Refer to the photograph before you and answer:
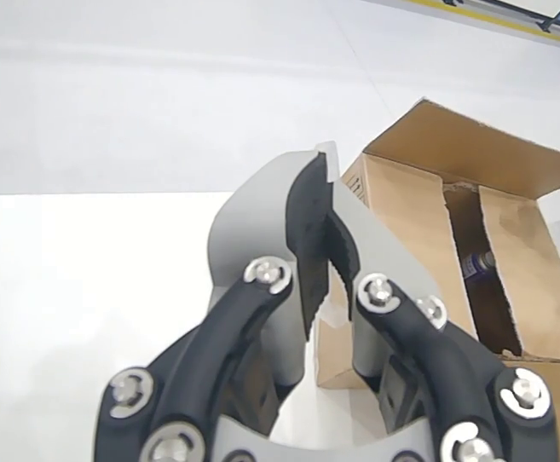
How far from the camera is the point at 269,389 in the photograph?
0.098 meters

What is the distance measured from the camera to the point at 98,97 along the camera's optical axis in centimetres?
131.6

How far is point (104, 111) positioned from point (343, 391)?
3.818ft

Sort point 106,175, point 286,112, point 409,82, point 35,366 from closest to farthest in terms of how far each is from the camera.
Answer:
point 35,366
point 106,175
point 286,112
point 409,82

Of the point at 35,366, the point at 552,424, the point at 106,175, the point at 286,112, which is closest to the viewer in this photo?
the point at 552,424

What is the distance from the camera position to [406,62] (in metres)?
2.053

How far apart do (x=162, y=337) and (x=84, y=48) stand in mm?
1306

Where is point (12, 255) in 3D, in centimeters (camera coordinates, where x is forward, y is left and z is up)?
(44.9, 28.0, -2.5)

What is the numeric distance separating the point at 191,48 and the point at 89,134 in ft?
1.884

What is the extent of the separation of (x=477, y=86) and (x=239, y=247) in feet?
8.385

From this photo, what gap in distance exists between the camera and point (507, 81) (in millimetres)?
2371

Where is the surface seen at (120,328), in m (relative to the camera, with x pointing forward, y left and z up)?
(0.458, 0.168, -0.103)

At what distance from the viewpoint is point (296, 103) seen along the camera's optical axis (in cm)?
161.8

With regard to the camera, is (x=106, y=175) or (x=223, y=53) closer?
(x=106, y=175)

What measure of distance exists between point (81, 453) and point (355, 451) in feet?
1.366

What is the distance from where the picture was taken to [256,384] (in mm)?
90

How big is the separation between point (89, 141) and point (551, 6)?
139.99 inches

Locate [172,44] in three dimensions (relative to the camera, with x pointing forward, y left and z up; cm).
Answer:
(153.9, 41.8, 72.1)

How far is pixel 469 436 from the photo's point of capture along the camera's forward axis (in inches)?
2.42

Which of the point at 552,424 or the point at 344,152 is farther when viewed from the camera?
the point at 344,152

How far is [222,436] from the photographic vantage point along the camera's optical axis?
0.226 ft

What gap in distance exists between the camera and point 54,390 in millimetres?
413

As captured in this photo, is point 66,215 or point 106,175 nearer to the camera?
point 66,215
